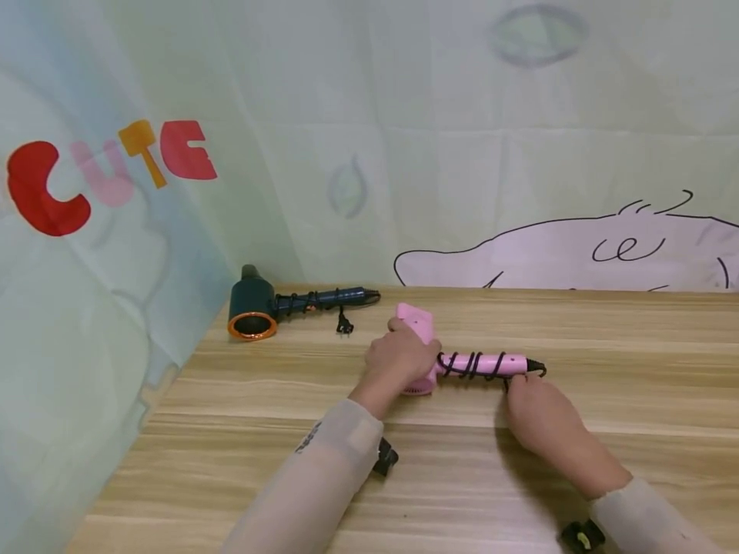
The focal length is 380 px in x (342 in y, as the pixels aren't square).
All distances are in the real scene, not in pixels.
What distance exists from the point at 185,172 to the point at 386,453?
52.8 cm

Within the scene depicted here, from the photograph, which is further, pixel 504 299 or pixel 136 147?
pixel 504 299

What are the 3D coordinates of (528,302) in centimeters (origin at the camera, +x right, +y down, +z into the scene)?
(29.4, 5.3, 66.5)

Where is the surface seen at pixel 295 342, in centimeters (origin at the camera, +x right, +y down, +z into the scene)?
(-12.3, 12.3, 65.8)

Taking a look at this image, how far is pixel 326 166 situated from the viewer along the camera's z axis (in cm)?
58.6

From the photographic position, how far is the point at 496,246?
25.11 inches

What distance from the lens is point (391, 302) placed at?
70.4 centimetres

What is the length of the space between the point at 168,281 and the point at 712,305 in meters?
0.916

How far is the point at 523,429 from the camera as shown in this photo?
0.425 metres

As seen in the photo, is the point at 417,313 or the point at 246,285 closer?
the point at 417,313

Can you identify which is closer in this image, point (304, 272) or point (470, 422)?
point (470, 422)

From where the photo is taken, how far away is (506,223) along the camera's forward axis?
0.600m

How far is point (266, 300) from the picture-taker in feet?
2.198

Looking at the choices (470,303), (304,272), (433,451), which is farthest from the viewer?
(304,272)

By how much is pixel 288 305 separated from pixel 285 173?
24.4 cm

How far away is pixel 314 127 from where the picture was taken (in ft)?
1.794

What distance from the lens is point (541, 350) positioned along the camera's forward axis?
1.914 feet

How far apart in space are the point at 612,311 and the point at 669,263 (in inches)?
5.52

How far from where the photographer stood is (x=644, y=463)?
44.1cm

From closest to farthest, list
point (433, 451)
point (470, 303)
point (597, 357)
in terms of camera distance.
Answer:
point (433, 451) < point (597, 357) < point (470, 303)

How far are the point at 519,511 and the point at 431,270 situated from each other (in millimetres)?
429

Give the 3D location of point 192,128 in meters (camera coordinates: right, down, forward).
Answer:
(-0.251, -0.237, 0.574)

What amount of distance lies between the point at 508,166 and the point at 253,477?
579 millimetres
